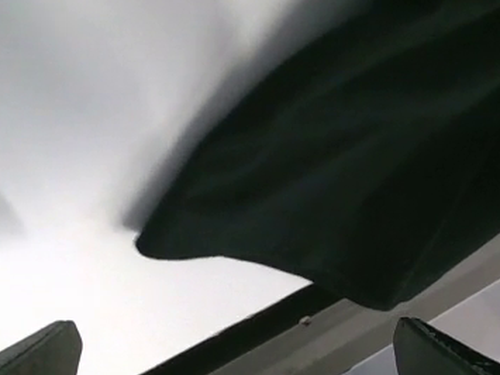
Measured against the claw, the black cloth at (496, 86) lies right.
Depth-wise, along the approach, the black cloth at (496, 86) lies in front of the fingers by 0.104 metres.
